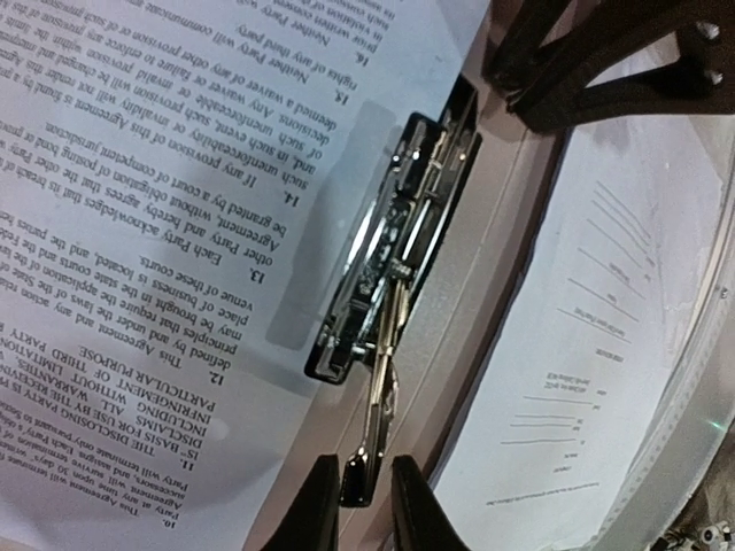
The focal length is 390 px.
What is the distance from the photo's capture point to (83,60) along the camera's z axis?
7.3 cm

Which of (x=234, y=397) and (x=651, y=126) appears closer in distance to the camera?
(x=234, y=397)

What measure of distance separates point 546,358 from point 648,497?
0.341 meters

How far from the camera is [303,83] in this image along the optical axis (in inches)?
3.79

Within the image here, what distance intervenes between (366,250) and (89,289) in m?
0.078

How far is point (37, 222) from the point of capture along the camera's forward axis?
0.077m

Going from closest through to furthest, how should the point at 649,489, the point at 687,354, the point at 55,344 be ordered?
the point at 55,344
the point at 687,354
the point at 649,489

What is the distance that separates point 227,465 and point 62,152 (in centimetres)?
10.4

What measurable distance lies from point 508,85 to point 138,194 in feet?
0.402

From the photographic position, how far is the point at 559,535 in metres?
0.212

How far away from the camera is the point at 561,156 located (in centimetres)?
13.7

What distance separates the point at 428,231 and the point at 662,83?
3.56 inches

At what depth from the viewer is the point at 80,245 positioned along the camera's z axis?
8.3 cm

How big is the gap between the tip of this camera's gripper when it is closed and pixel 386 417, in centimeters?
1.6

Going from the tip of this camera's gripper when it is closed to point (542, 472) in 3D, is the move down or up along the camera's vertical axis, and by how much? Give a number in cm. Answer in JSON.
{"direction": "down", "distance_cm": 5.8}

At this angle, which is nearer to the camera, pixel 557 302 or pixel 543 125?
pixel 543 125

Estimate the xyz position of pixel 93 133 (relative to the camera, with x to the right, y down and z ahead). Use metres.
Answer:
(-0.069, -0.035, 0.079)

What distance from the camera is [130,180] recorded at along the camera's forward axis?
0.281 feet

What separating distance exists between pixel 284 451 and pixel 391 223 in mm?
79

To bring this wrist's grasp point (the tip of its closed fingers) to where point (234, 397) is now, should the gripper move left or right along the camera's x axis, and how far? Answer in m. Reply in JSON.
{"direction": "left", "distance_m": 0.038}

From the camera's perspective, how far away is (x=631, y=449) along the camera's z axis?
22.7 cm

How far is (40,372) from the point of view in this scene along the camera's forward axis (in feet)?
0.272

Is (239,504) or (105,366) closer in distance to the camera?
(105,366)

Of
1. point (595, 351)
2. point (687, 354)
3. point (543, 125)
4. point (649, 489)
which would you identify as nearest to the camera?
point (543, 125)

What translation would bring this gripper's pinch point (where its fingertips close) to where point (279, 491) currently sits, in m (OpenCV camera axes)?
(-0.030, 0.025, 0.026)

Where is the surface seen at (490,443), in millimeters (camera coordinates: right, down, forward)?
(55, 75, 152)

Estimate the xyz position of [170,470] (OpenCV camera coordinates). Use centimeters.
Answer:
(-6.1, 6.3, 10.2)
